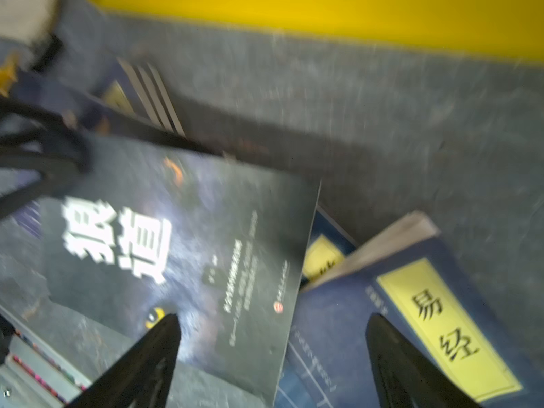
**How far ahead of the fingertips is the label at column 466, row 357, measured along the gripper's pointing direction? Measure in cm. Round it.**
2

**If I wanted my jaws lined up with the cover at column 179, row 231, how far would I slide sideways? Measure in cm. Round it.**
7 left

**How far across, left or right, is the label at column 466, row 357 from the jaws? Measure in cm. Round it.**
12 right

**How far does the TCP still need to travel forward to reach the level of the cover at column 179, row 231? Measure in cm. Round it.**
8

